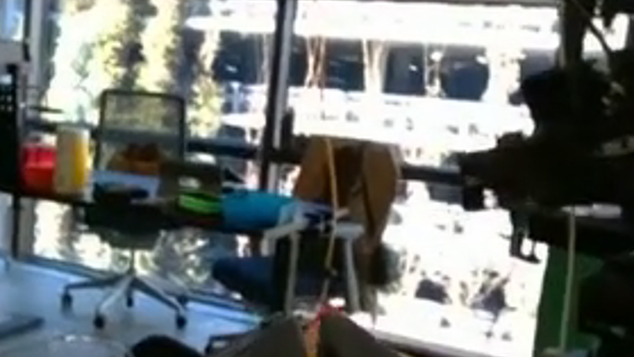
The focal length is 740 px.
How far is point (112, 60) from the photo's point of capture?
420.4 cm

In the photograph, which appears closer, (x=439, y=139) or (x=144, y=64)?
(x=439, y=139)

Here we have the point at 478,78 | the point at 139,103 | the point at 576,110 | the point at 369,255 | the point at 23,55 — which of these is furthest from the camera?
the point at 139,103

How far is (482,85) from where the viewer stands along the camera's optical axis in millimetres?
3630

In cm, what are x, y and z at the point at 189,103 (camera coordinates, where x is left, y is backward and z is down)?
(72.1, -408.5, -41.6)

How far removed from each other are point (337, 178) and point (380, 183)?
8.97 inches

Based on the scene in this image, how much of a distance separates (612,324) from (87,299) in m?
3.536

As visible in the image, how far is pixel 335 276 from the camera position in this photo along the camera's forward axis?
2948 millimetres

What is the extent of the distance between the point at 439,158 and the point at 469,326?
2.704ft

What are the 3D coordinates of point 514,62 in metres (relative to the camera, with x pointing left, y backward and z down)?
(-0.907, -3.583, -0.536)

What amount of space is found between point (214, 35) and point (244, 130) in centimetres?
55.0

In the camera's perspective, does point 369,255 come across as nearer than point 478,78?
Yes

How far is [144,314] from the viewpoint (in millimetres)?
3738

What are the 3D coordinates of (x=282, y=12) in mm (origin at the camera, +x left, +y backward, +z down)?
(192, -3897, -864)

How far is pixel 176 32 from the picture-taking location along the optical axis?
4.087 meters

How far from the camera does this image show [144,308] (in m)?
3.809

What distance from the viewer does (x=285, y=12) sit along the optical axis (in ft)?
12.775

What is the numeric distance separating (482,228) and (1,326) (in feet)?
7.598

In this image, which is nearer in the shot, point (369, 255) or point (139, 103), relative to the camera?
point (369, 255)

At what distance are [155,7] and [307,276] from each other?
6.651ft

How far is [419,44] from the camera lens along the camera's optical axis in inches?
146.07

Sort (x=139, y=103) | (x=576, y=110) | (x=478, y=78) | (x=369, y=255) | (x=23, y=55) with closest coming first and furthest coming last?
(x=576, y=110), (x=23, y=55), (x=369, y=255), (x=478, y=78), (x=139, y=103)

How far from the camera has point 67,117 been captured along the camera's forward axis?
14.155ft
